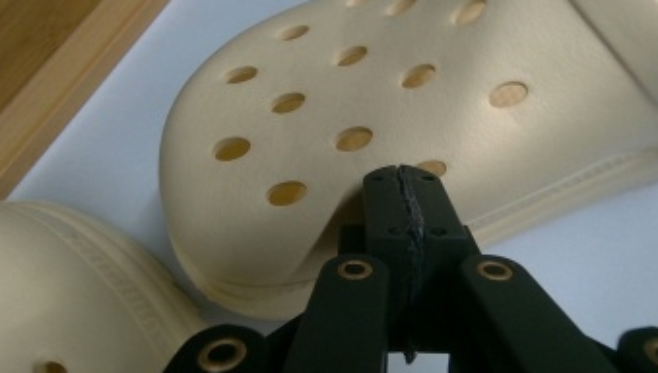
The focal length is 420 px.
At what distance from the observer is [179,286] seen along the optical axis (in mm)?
162

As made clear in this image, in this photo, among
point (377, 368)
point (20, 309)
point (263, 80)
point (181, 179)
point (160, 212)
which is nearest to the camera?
point (377, 368)

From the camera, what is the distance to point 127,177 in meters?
0.18

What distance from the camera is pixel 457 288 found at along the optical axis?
0.07 meters

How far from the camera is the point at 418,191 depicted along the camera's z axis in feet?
0.30

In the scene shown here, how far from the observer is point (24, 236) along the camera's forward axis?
119mm

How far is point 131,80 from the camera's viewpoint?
0.643 ft

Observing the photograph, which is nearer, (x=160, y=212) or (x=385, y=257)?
(x=385, y=257)

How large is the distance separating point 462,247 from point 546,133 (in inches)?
2.65

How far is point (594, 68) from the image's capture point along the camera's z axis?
122mm

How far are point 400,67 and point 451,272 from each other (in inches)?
3.21

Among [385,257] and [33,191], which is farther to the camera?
[33,191]

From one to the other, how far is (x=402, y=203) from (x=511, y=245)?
97 millimetres

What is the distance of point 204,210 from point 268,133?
3.2 cm

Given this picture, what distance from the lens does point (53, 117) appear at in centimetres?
18.6

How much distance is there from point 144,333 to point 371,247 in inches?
2.95

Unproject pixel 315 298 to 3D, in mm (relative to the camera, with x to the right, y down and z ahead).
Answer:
(-2, 17, 65)

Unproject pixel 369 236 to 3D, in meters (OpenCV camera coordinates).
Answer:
(0.008, 0.009, 0.078)

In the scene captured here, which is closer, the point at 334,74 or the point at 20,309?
the point at 20,309

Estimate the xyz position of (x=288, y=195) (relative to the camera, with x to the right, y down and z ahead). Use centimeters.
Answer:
(-1.2, 0.2, 12.3)

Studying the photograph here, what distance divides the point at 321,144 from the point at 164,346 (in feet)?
0.23

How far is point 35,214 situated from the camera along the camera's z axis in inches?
5.34

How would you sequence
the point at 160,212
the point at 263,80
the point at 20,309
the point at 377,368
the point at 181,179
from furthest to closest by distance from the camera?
the point at 160,212 → the point at 263,80 → the point at 181,179 → the point at 20,309 → the point at 377,368
